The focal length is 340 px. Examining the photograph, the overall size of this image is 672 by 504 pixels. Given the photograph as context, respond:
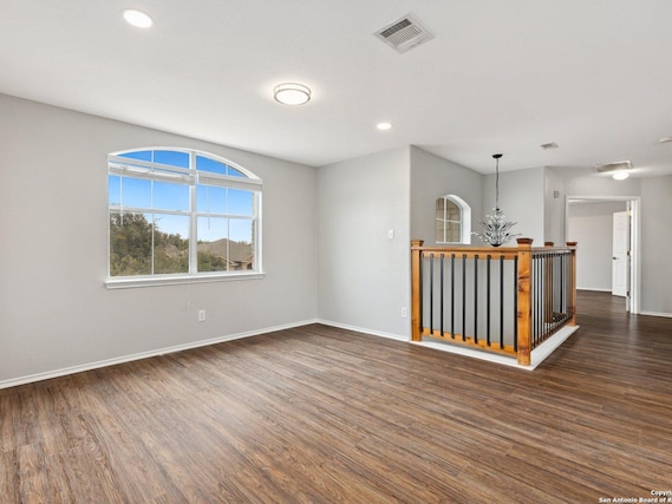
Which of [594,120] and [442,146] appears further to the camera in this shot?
[442,146]

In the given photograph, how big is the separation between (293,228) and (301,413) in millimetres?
3269

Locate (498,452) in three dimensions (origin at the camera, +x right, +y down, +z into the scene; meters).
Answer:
(0.97, 1.20, 2.08)

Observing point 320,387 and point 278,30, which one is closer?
point 278,30

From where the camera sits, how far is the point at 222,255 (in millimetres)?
4591

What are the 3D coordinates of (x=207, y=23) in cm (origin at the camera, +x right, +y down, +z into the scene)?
(-77, -136, 201)

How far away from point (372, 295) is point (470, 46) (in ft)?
10.9

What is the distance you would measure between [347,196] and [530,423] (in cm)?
366

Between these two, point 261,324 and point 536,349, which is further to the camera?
point 261,324

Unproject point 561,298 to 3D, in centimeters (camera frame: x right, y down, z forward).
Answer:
(341, 70, 533)

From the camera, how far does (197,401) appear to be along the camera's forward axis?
2.69 meters

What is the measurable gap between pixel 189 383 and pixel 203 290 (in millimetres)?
1441

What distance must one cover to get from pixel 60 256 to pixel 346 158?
12.2 ft

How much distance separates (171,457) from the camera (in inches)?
77.6

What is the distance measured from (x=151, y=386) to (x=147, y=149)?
8.39ft

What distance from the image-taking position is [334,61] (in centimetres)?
246

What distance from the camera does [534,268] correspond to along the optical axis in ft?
13.2

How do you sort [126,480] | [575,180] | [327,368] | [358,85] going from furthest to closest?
1. [575,180]
2. [327,368]
3. [358,85]
4. [126,480]

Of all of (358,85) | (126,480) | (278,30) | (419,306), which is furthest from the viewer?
(419,306)

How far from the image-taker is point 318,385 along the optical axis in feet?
10.0

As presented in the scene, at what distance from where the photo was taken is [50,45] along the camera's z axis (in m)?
2.19

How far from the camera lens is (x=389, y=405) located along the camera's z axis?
268 cm

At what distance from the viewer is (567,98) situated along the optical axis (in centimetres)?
315
